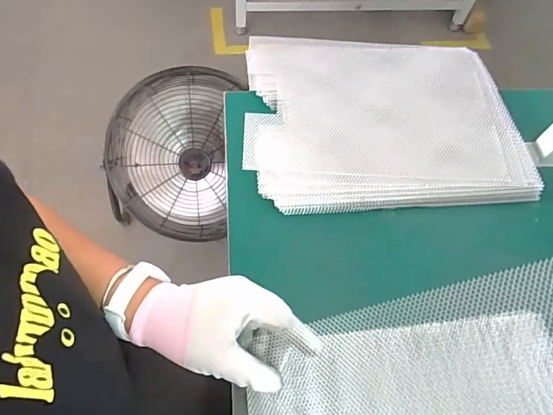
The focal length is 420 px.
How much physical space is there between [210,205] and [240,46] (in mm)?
846

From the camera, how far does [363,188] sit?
513mm

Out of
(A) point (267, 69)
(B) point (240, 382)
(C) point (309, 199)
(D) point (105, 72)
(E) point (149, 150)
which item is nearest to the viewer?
(B) point (240, 382)

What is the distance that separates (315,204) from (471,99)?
0.28m

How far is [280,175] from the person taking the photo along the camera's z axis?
1.672 ft

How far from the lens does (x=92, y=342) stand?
0.27m

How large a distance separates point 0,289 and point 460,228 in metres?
0.49

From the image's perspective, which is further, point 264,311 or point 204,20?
point 204,20

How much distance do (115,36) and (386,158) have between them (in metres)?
1.66

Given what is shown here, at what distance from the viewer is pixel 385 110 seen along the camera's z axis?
1.901ft

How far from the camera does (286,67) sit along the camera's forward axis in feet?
1.94

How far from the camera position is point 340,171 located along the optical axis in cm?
52.0

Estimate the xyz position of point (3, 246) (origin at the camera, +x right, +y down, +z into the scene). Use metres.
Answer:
(-0.147, 0.021, 0.226)

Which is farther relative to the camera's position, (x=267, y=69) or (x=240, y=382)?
(x=267, y=69)

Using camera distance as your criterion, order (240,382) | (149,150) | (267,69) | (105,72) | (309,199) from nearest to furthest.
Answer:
(240,382), (309,199), (267,69), (149,150), (105,72)

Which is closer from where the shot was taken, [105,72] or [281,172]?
[281,172]

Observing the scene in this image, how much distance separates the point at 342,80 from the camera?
23.19 inches

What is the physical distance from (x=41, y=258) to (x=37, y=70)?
183.9cm

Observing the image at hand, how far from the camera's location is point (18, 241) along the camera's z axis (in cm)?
23.7

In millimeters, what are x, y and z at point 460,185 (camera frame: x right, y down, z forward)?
(224, -26, 520)

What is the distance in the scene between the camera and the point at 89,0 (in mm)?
1888

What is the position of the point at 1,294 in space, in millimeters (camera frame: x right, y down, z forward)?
(-144, 46, 220)

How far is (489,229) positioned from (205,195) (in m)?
0.71
